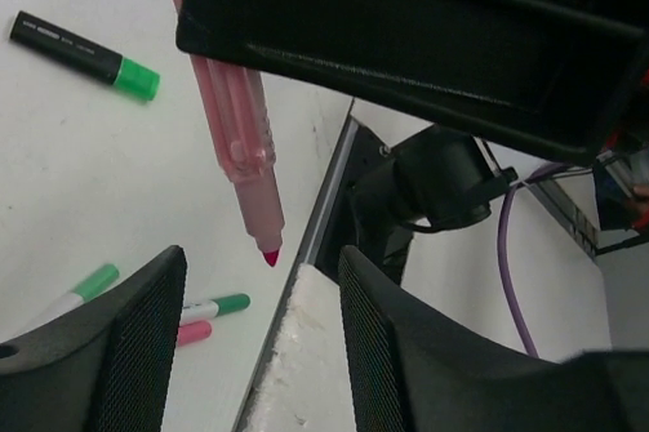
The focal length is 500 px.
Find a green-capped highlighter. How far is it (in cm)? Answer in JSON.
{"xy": [84, 53], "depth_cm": 35.5}
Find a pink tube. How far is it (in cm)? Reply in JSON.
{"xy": [231, 102], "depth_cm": 10.7}
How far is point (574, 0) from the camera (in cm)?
9.0
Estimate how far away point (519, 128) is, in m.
0.09
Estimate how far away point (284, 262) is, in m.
0.42
